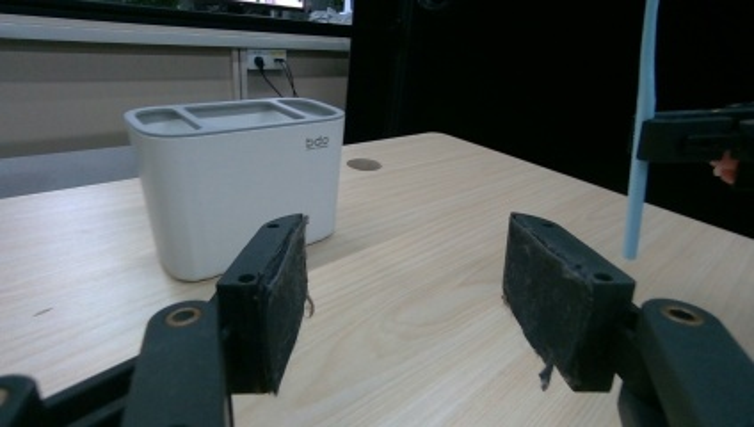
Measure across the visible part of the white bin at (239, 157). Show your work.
Actual size ≈ 13.9 cm
Edge pixels: (145, 195), (336, 182)
Size in the image = √((336 − 145)² + (195 − 182)²) = 191 px
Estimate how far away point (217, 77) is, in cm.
151.8
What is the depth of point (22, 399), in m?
0.051
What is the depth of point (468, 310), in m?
0.282
